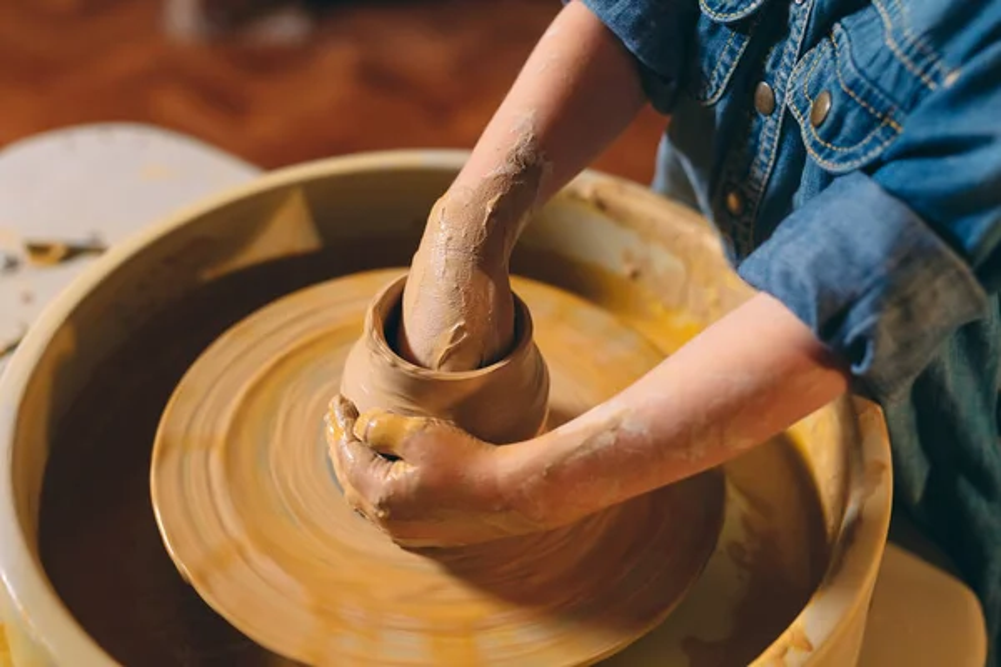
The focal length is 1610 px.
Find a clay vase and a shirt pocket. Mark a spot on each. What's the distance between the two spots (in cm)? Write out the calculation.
Clay vase: pixel (449, 392), depth ≈ 90.1 cm
Shirt pocket: pixel (843, 105), depth ≈ 88.8 cm
Gap in the image plane ≈ 26.9 cm
Depth gap = 90.1 − 88.8 = 1.3 cm
Straight-line distance = √(gap in the image plane² + depth gap²) = √(26.9² + 1.3²) = 26.9 cm
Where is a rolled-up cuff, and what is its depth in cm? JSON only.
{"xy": [868, 282], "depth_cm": 81.1}
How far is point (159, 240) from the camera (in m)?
1.121
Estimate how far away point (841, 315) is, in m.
0.822
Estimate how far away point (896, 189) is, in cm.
82.9
